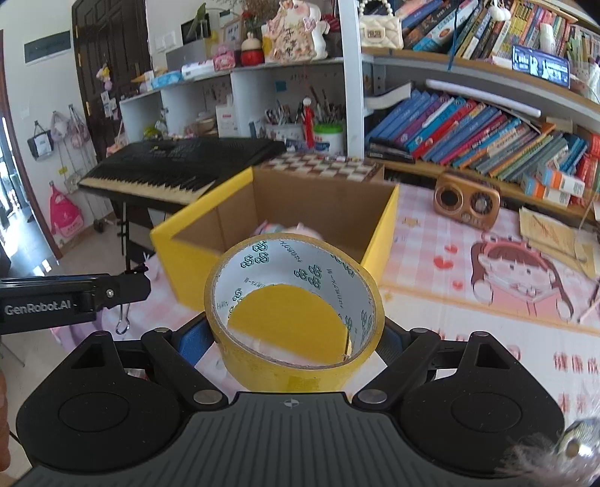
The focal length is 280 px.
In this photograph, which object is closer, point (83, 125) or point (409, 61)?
point (409, 61)

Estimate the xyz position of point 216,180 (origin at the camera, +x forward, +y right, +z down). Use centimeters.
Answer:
(64.5, -17.7, -16.6)

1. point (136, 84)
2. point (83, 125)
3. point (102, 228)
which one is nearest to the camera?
point (136, 84)

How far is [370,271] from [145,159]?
36.57 inches

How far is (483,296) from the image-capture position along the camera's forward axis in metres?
0.318

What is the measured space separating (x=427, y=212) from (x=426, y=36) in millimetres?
417

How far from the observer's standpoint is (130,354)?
0.251 ft

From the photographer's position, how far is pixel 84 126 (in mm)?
1735

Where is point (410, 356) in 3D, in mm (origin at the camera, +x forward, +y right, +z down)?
(72, 35, 31)

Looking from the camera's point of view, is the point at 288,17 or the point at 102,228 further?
the point at 102,228

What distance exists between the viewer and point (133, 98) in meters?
1.033

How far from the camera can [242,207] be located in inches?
17.30

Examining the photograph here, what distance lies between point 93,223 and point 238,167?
7.174 ft

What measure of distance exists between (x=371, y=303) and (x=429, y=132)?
658 mm

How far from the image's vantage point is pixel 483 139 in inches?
20.82

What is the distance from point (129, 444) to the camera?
3.7cm

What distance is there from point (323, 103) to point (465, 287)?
29.55 inches

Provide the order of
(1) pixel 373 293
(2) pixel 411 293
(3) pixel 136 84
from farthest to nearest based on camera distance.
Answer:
(3) pixel 136 84
(2) pixel 411 293
(1) pixel 373 293

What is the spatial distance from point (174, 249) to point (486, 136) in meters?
0.704

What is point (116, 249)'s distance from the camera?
1.851 metres

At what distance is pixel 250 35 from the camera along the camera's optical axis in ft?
2.113

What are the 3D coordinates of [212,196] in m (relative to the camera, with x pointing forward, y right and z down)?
(0.369, -0.106, -0.073)
